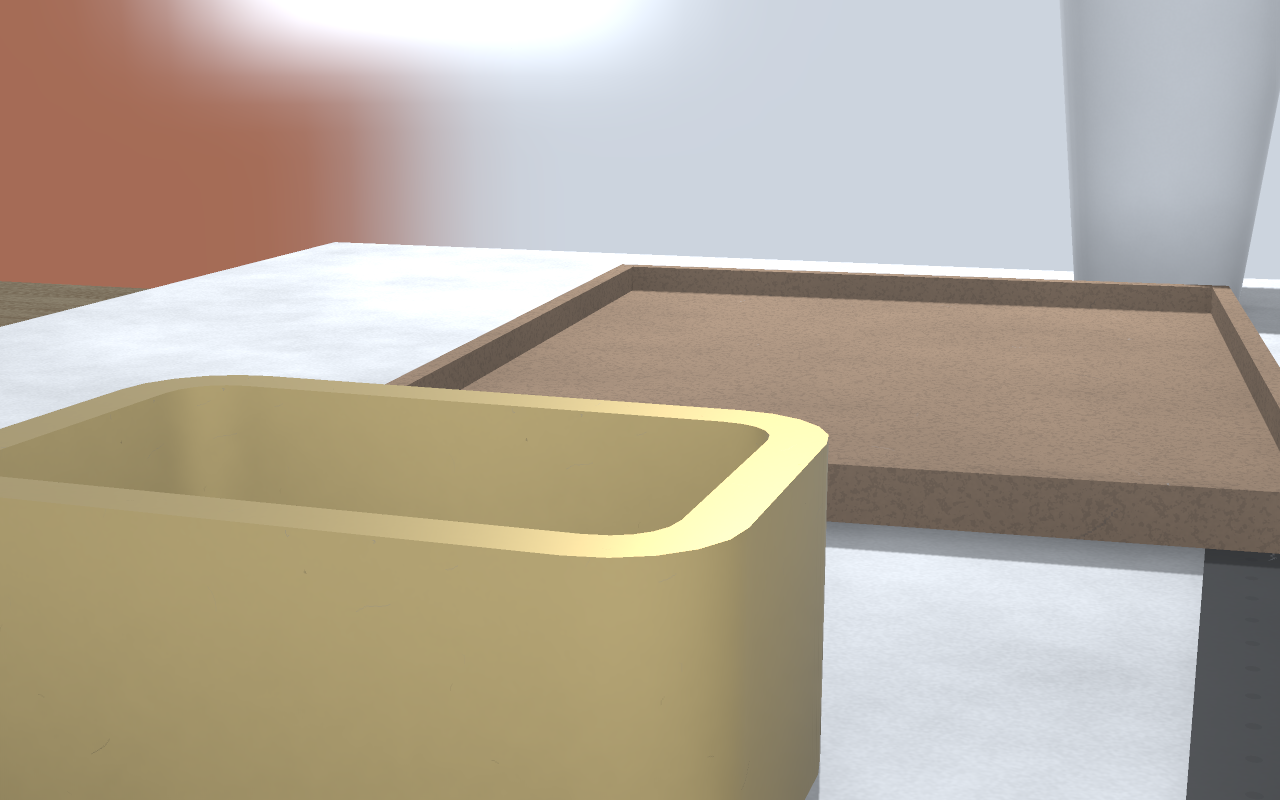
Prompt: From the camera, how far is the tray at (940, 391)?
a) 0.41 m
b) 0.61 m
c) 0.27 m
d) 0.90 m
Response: a)

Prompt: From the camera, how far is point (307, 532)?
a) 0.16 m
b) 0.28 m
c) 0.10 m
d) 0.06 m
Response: a)

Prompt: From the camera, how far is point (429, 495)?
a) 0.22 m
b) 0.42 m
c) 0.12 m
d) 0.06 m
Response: a)

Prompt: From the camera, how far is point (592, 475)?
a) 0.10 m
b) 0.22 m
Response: b)

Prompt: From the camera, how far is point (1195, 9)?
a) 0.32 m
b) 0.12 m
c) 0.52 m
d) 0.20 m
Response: c)

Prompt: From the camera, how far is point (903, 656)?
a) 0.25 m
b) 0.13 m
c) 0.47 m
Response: a)

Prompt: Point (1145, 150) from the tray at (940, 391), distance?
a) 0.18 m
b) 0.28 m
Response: a)

